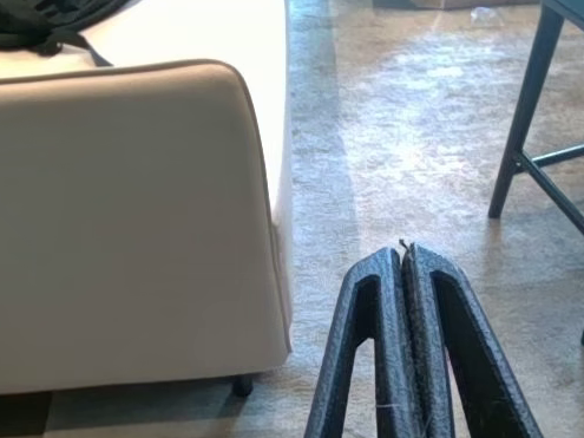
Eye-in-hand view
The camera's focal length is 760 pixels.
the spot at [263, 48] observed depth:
133 centimetres.
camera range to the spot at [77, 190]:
91 centimetres.
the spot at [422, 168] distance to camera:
170 centimetres.
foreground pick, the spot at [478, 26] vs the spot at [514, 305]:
The spot at [514, 305].
